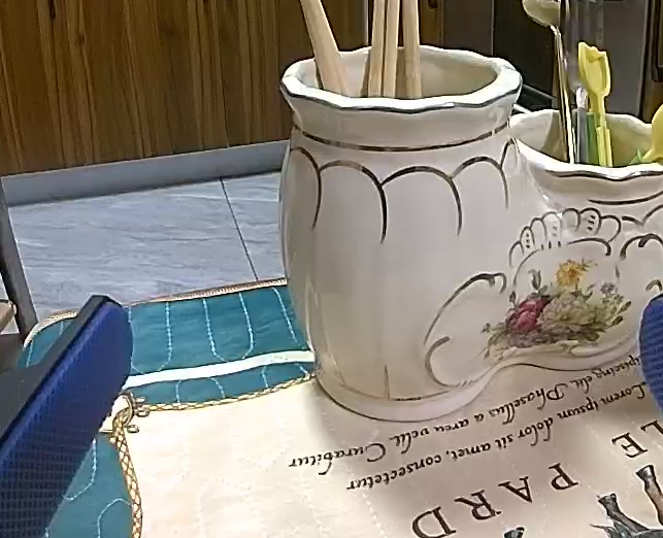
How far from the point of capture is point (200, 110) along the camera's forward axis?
1.62m

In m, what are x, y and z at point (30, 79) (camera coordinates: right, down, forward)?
(-0.782, -0.446, 1.445)

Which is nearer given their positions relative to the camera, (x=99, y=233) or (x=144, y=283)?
(x=144, y=283)

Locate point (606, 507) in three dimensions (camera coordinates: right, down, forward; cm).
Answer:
(9.4, 8.9, 20.0)

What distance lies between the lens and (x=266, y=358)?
0.28 metres

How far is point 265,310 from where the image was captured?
1.027 feet

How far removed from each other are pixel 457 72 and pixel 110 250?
1303mm

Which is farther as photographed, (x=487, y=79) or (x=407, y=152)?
(x=487, y=79)

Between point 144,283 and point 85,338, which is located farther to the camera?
point 144,283

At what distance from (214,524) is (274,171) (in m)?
1.60

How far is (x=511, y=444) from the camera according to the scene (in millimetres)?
234

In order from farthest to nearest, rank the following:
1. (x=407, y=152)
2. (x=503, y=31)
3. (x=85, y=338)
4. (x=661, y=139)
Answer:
(x=503, y=31)
(x=661, y=139)
(x=407, y=152)
(x=85, y=338)

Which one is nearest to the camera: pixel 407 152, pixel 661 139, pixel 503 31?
pixel 407 152

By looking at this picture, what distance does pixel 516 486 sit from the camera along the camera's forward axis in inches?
8.42

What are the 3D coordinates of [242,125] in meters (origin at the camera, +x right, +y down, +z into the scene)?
(-0.242, -0.382, 1.670)

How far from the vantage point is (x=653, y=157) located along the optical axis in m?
0.22

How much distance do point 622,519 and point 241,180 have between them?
1.60 m

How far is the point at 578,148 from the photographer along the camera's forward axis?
0.27m

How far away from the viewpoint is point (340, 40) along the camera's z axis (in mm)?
1624

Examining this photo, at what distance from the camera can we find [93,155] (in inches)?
62.80

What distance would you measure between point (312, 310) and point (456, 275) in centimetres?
5.6

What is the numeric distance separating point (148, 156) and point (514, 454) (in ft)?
5.12

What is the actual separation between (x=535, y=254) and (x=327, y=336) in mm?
82
